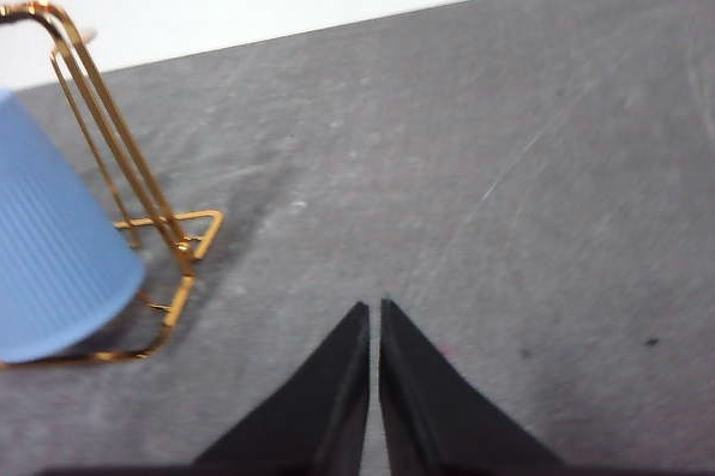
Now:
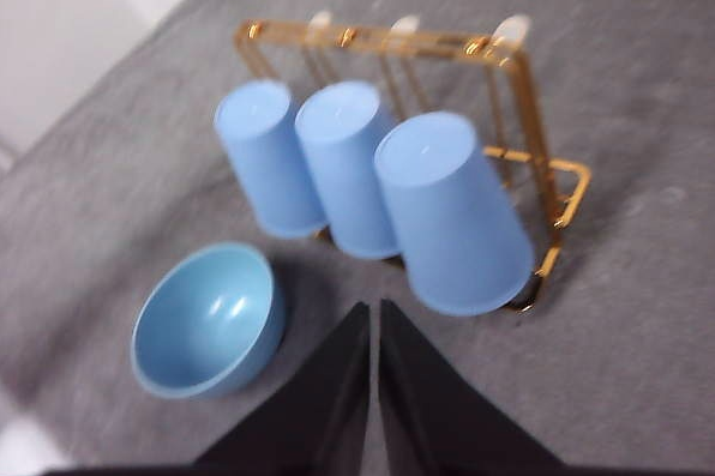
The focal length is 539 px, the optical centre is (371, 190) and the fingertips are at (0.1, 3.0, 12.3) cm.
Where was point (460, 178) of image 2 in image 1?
out of view
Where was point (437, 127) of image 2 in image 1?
out of view
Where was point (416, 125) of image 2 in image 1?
out of view
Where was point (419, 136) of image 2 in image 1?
out of view
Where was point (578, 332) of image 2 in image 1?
[214, 348]
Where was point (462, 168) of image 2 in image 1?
out of view
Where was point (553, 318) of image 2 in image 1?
[186, 346]
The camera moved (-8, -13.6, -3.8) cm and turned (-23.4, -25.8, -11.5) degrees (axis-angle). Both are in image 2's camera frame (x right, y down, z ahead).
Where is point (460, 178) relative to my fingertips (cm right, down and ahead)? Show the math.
In image 1: out of view, so can't triangulate
Estimated depth ≈ 27.5 cm
Right of the camera = (x - centre x) * depth / focal length = (460 - 371) * 27.5 / 539 = 4.5 cm
Down from the camera = (y - centre y) * depth / focal length = (178 - 190) * 27.5 / 539 = -0.6 cm
Offset = (right, down, depth) - fingertips = (4.5, -0.6, 27.5) - (0.1, 3.0, 12.3) = (4.4, -3.6, 15.2) cm
Would the fingertips close on that exact spot? no
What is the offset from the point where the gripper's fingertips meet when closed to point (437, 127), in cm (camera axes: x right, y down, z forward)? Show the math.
In image 1: out of view, so can't triangulate
Estimated depth ≈ 29.7 cm
Right of the camera = (x - centre x) * depth / focal length = (437 - 371) * 29.7 / 539 = 3.6 cm
Down from the camera = (y - centre y) * depth / focal length = (127 - 190) * 29.7 / 539 = -3.5 cm
Offset = (right, down, depth) - fingertips = (3.6, -3.5, 29.7) - (0.1, 3.0, 12.3) = (3.5, -6.5, 17.4) cm
Would the fingertips close on that exact spot? no
